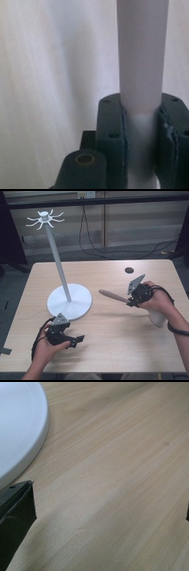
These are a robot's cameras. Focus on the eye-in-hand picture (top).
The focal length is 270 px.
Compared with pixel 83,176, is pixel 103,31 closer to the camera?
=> no
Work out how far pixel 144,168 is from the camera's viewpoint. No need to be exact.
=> Relative to the camera, pixel 144,168 sits at a depth of 0.09m.
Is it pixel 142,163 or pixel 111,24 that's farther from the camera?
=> Comparing pixel 142,163 with pixel 111,24, the object at greater depth is pixel 111,24.
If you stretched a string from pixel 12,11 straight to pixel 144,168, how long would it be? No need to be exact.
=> The distance separating pixel 12,11 and pixel 144,168 is roughly 0.14m.
